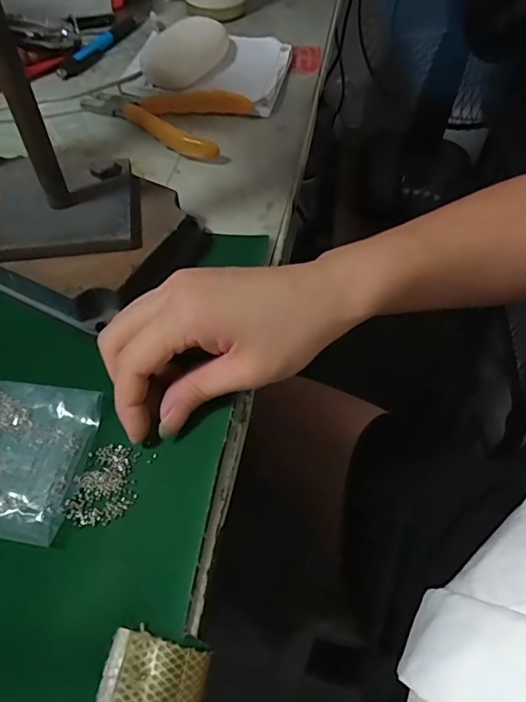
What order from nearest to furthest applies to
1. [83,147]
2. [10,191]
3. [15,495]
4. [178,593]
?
[178,593] < [15,495] < [10,191] < [83,147]

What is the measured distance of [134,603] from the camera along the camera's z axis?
221mm

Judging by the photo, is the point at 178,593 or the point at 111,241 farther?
the point at 111,241

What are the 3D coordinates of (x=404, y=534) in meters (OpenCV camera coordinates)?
(0.132, 0.172, 0.463)

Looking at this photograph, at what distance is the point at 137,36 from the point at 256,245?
0.32 metres

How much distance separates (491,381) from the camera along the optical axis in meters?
1.09

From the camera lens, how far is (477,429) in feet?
3.54

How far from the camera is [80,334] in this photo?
0.30 metres

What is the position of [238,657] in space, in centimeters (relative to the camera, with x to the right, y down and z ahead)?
(-4.1, 52.2, 84.5)

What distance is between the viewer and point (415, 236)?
28.3cm

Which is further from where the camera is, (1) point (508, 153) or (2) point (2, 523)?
(1) point (508, 153)

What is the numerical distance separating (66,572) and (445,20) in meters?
0.66

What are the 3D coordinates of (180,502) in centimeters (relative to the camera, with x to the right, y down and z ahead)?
(-4.1, 7.5, 24.6)

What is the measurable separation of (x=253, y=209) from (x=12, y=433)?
0.22m

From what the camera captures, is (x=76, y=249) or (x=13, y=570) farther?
(x=76, y=249)

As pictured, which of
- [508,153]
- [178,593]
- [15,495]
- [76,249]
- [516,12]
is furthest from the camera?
[508,153]

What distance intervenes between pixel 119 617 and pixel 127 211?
0.22 m

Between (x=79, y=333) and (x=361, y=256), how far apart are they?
170 mm

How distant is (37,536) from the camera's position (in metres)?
0.23

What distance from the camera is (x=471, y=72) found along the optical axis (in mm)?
630

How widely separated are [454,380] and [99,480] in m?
0.99

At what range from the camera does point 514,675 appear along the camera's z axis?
0.17 metres

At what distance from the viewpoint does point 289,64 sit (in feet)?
1.60
